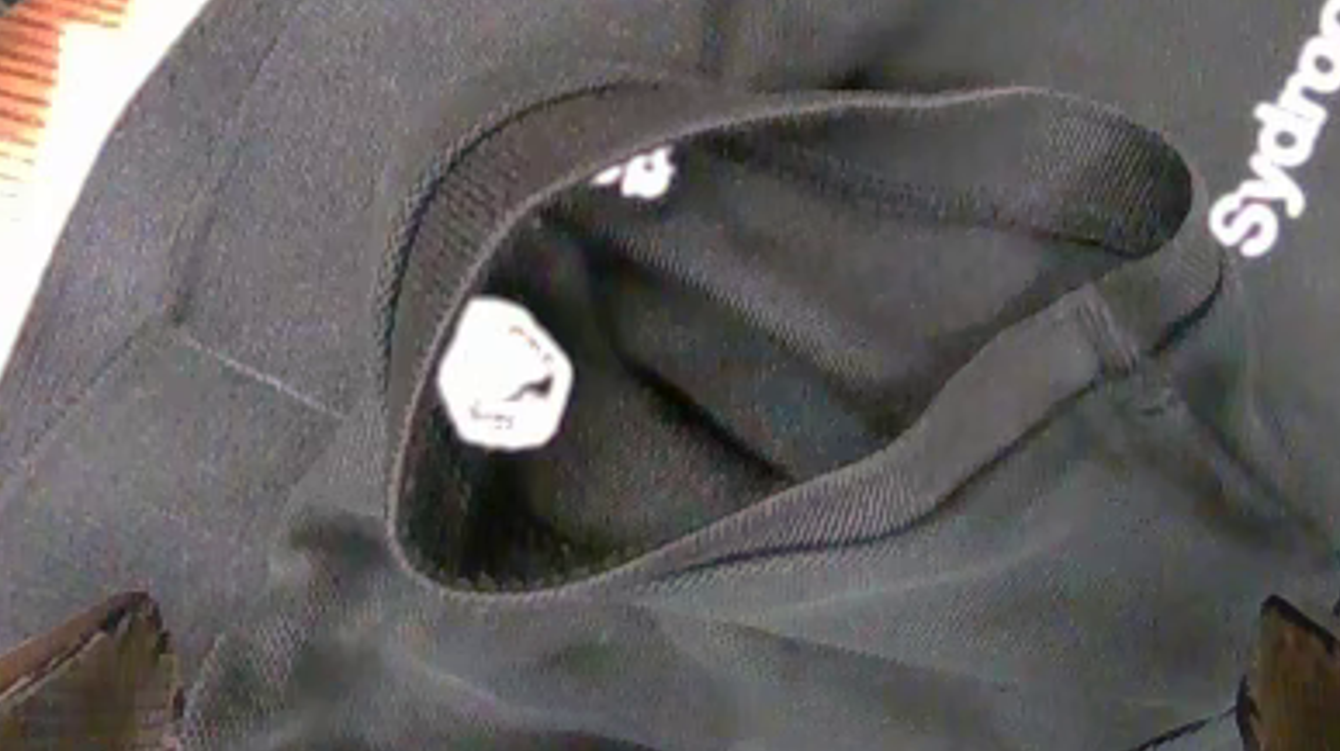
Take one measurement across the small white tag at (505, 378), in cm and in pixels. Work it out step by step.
Actual size ≈ 1.6 cm
Endpoints: (483, 444), (527, 313)
Size in pixels = √((527 − 483)² + (444 − 313)²) = 138 px
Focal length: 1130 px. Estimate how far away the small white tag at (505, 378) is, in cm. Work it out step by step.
Distance = focal length × actual size / size in pixels = 1130 × 1.6 / 138 = 13.1 cm
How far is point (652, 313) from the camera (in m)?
0.15
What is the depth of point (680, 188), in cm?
14.6
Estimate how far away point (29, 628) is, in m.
0.15
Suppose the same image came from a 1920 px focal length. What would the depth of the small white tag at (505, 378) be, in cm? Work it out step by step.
Distance = focal length × actual size / size in pixels = 1920 × 1.6 / 138 = 22.3 cm
